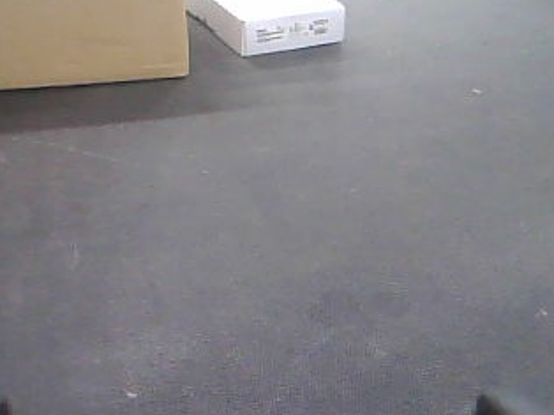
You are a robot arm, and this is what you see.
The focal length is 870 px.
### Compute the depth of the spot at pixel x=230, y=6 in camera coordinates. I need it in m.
1.106

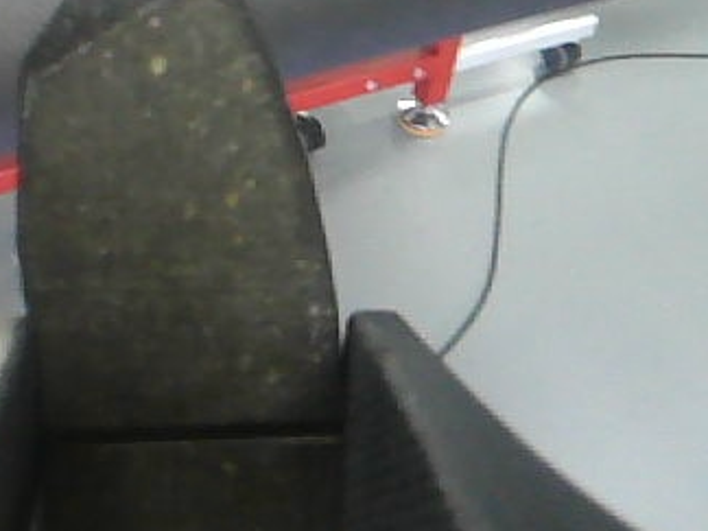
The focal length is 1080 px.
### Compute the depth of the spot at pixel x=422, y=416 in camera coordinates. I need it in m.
0.098

